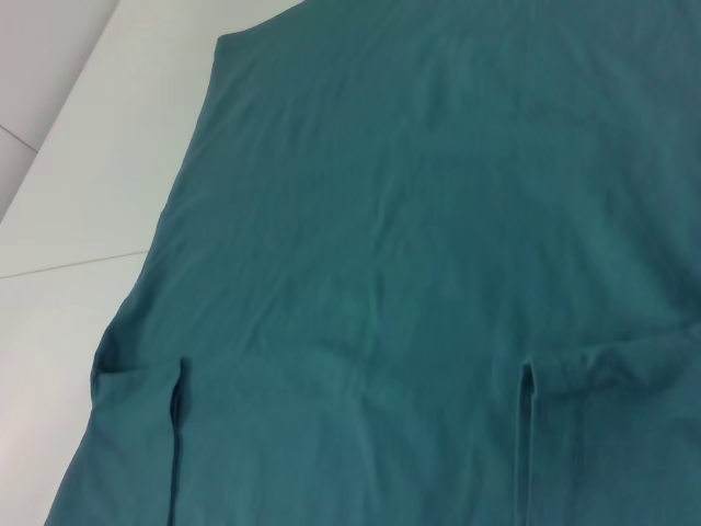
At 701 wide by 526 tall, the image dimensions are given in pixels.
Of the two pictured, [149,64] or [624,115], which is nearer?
[624,115]

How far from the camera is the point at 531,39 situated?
1.553 feet

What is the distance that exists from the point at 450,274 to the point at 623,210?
0.340 feet

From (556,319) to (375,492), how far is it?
0.441 ft

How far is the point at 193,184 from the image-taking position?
64.1cm

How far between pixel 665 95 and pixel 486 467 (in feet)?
0.766

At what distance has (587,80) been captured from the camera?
424 mm

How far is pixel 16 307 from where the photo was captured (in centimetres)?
72.3

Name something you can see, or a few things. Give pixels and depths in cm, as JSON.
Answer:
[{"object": "shirt", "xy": [416, 219], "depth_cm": 44.6}]

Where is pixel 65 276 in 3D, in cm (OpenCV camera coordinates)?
(-30.4, 1.2, 69.7)

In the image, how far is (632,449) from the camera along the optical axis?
0.963 feet

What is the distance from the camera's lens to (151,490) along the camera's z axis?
0.452 m

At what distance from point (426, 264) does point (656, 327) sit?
0.146 m

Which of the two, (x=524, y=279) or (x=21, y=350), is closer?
(x=524, y=279)

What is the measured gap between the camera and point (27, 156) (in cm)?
96.1

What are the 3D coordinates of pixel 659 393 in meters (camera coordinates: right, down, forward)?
(0.134, 0.057, 0.297)

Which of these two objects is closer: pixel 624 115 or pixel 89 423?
pixel 624 115

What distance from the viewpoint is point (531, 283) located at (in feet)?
1.210
